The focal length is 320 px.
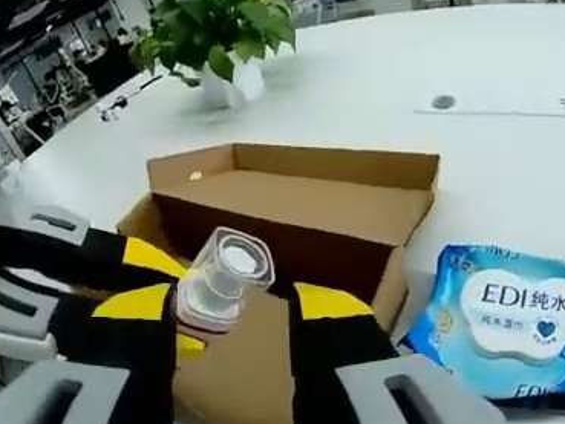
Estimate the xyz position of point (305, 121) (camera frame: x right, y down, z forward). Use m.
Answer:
(0.042, -0.155, 0.543)

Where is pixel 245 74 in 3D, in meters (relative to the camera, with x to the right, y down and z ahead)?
(-0.078, -0.305, 0.668)

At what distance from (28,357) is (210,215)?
0.762ft

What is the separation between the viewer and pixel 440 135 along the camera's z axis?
0.395 m

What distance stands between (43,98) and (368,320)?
6.195 m

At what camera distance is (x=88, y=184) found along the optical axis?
0.678 m

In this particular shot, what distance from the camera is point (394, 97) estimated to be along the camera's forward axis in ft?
1.647

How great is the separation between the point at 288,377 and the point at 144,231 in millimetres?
234

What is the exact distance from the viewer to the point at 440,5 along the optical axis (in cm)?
229.9

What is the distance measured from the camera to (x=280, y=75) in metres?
0.752

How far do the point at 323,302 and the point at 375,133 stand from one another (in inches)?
15.69

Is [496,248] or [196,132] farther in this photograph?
[196,132]

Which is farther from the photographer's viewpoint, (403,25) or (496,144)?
(403,25)

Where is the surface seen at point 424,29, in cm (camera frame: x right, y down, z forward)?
(38.3, -43.2, 66.8)

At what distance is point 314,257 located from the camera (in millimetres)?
261

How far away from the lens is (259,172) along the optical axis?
1.464ft

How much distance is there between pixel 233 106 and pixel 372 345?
69.6 centimetres

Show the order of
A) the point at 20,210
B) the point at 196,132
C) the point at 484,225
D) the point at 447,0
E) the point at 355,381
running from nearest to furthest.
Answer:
the point at 355,381
the point at 20,210
the point at 484,225
the point at 196,132
the point at 447,0

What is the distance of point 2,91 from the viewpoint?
12.656ft

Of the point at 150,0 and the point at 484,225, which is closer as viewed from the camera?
the point at 484,225

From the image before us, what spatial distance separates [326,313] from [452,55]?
640 mm

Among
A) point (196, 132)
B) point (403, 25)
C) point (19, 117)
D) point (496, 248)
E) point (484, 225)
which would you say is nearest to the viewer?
point (496, 248)

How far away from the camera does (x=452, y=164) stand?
1.158ft
